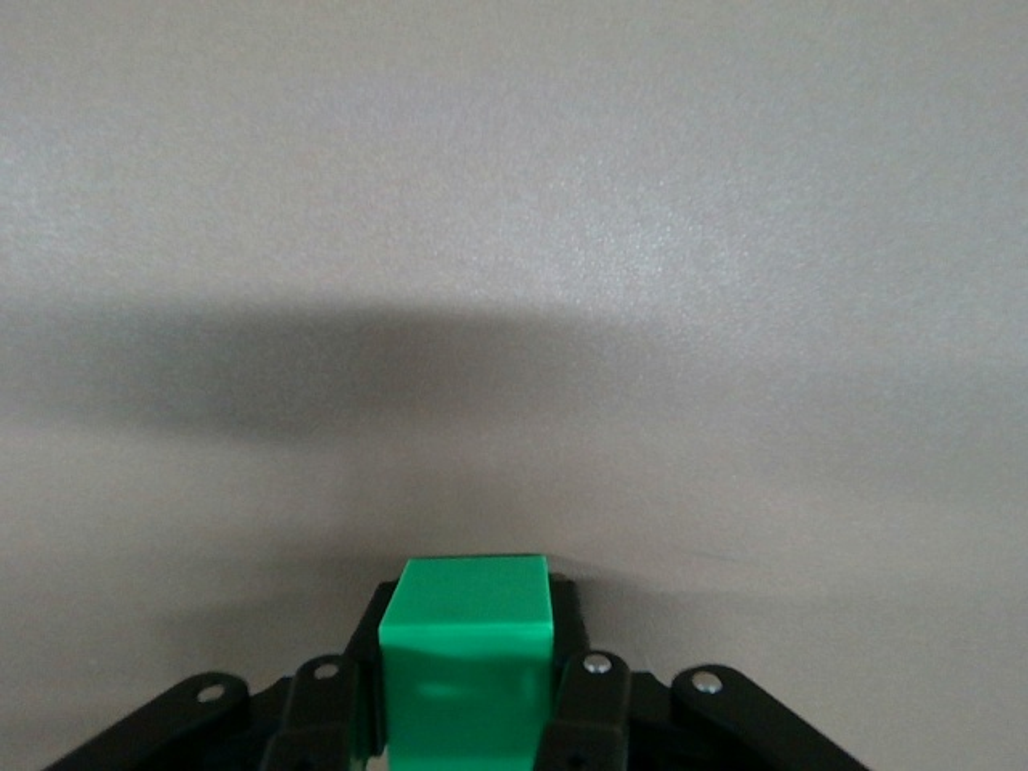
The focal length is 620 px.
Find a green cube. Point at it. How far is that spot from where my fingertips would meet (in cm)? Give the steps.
Where the fingertips would meet: pixel (477, 614), depth ≈ 16.4 cm
Green cube: pixel (469, 649), depth ≈ 12.1 cm
Ahead = object depth - fingertip depth = 12.1 - 16.4 = -4.3 cm
Right of the fingertips ≈ 0.1 cm
Down from the fingertips ≈ -0.9 cm
Distance = sqrt(ahead^2 + right^2 + down^2) = sqrt((-4.3)^2 + 0.1^2 + (-0.9)^2) = 4.4 cm
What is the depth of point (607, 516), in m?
0.15
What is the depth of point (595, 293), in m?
0.14
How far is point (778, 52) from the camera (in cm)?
13.6
